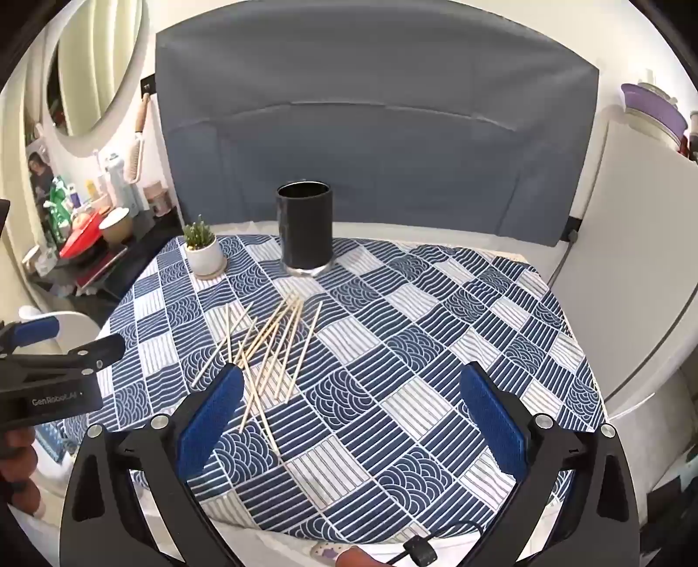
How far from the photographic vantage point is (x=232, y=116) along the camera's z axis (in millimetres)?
495

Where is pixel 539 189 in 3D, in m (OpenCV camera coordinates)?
(0.527, -0.278, 0.561)

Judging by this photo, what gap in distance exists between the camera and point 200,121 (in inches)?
19.58

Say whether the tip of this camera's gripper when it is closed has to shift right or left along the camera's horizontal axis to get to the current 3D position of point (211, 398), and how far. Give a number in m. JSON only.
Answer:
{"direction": "left", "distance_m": 0.050}

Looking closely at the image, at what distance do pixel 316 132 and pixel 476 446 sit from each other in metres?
0.662

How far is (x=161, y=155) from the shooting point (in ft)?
1.797

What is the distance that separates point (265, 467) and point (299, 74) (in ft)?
2.307

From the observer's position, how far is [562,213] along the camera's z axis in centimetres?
59.2

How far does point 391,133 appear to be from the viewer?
52.3 cm

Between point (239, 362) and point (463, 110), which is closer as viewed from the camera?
point (239, 362)

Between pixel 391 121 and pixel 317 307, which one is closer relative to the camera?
pixel 317 307

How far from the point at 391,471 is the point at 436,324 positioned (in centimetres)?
25.8

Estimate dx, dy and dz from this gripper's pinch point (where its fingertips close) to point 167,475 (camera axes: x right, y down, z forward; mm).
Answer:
(-47, 10, -86)

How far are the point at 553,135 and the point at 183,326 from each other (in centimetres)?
95.0

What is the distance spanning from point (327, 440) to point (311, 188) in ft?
1.463

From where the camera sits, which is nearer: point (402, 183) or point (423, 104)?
point (423, 104)

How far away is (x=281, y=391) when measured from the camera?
1.129ft

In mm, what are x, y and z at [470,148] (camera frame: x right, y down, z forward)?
(290, -338, 523)

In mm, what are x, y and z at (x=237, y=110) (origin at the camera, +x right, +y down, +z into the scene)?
(-262, -424, 485)

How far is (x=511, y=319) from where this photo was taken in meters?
0.453

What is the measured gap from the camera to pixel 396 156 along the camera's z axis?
22.02 inches

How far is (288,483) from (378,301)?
0.335 meters

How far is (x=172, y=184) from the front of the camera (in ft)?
2.010

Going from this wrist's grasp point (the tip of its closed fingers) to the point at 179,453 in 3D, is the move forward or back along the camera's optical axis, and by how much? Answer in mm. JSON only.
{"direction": "back", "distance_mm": 74}

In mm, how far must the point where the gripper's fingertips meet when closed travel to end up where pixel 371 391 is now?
247
